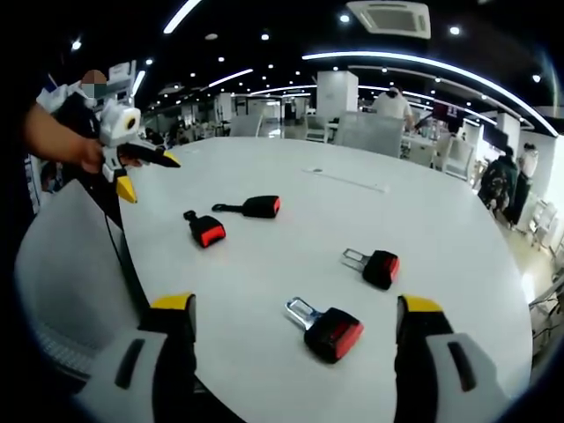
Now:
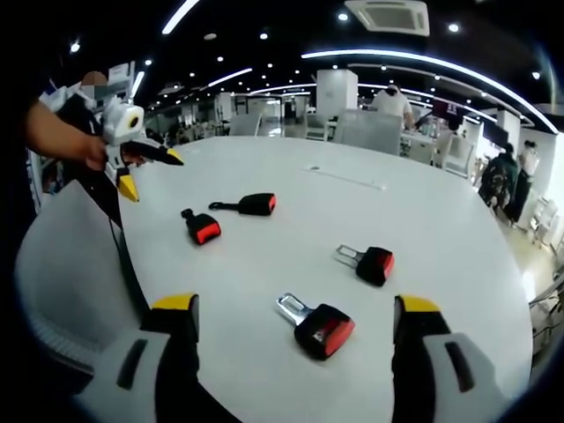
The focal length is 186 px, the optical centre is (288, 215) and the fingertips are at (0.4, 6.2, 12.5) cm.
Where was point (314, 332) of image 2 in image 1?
[325, 337]
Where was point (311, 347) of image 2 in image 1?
[321, 351]
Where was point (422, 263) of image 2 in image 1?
[425, 264]
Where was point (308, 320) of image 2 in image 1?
[318, 324]
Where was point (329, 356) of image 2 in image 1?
[338, 359]
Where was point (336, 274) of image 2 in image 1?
[342, 278]
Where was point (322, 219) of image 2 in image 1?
[326, 222]
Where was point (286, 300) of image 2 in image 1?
[295, 305]
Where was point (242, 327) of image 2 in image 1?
[250, 332]
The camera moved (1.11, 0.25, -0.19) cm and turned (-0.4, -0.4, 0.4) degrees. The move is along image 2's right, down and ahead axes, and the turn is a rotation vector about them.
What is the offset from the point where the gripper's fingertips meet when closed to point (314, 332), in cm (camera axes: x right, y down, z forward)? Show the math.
Match in image 1: (325, 337)
Lens distortion: too large to triangulate
Depth ≈ 14.4 cm
Right of the camera ≈ 2.3 cm
Down from the camera ≈ 10.7 cm
From the fingertips = (right, down, depth) − fingertips = (2.3, 10.7, 14.4) − (0.4, 6.2, 12.5) = (1.9, 4.5, 1.9) cm
Between the fingers? no
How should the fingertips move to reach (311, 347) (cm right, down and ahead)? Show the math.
Match in image 1: (321, 351)
Lens distortion: too large to triangulate
Depth ≈ 13.9 cm
Right of the camera ≈ 2.1 cm
Down from the camera ≈ 12.2 cm
From the fingertips = (right, down, depth) − fingertips = (2.1, 12.2, 13.9) − (0.4, 6.2, 12.5) = (1.7, 6.0, 1.4) cm
Between the fingers? no
